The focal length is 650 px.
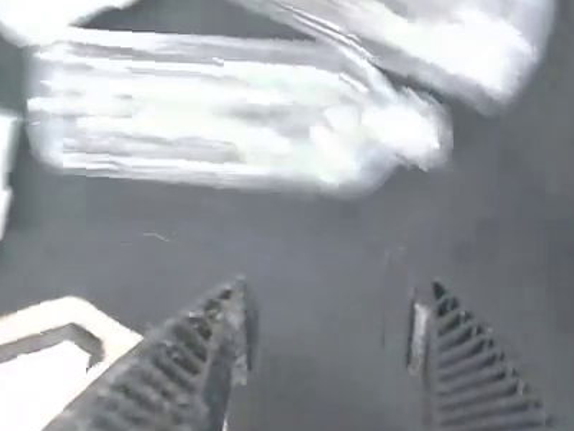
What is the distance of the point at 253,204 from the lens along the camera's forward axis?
0.735 feet

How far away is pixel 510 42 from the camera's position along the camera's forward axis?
0.689 ft

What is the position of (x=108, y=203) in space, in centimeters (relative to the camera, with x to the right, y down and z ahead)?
(-6.0, -0.4, 22.1)

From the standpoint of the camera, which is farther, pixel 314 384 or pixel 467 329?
pixel 314 384

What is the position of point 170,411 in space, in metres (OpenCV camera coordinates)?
(-0.017, 0.029, 0.097)

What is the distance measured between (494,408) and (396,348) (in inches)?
5.98

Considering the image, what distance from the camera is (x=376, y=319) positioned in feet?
0.787

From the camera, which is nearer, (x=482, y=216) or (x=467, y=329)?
(x=467, y=329)

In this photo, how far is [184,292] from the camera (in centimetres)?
23.3

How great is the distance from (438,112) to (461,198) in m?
0.032

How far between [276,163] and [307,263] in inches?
1.53

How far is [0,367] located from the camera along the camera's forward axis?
0.237 meters

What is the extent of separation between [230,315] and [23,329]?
0.143 metres

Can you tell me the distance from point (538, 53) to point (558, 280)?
83mm

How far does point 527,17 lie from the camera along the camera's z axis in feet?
0.682

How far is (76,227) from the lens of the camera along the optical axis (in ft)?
0.730

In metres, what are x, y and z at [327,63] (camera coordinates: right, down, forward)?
(0.013, -0.049, 0.209)

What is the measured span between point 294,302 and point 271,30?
95 millimetres

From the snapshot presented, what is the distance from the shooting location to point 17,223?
0.727ft

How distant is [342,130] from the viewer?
0.708 ft
